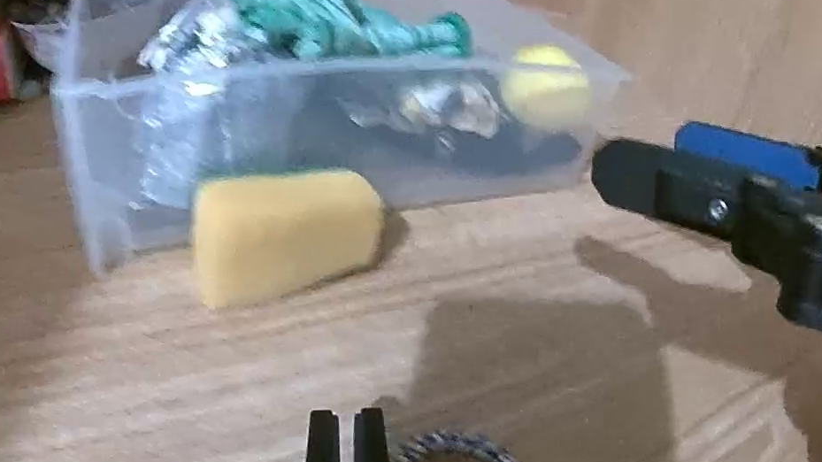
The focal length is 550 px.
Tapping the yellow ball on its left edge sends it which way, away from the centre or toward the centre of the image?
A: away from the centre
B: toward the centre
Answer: A
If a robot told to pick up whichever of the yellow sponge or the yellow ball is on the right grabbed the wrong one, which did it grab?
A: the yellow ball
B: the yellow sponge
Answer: B
